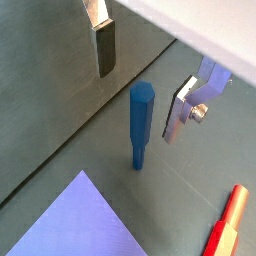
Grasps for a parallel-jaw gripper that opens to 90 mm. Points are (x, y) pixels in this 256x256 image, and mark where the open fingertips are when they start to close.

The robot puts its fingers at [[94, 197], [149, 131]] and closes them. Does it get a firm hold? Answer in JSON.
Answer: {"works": false, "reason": "finger_hits_object"}

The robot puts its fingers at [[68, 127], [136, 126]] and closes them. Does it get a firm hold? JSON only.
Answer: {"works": false, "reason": "finger_hits_object"}

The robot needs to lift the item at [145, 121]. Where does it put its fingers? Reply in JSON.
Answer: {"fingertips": [[119, 119], [162, 124]]}

